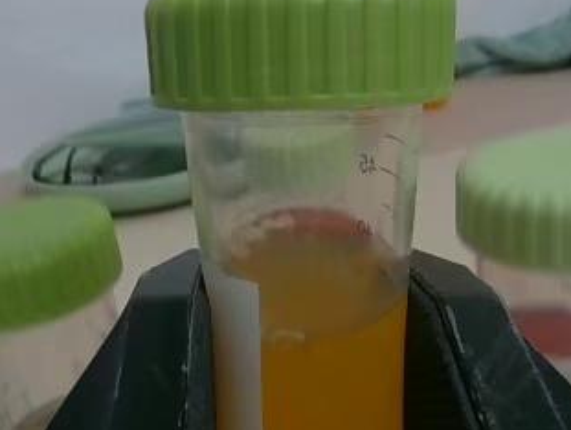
Quick one: depth of the green cap located at <302, 46> (centimeters)?
Answer:
~7.0 cm
Is the point at <441, 90> less than 6 cm from the camera?
Answer:
no
From the viewpoint of this shot, is the point at <78, 144> under 30 cm away?
Answer:
no
How far are the point at <212, 10> and the green cap located at <302, 46> from each other (centimeters)?
Answer:
~1.0 cm
what depth is the point at <393, 294> at
Use centimeters.
Answer:
~8.1 cm
please estimate depth for the point at <158, 315>
Use centimeters.
Answer:
~7.7 cm
Depth estimate for the point at <167, 103>, please. Use centimeters.
Answer:
~7.8 cm
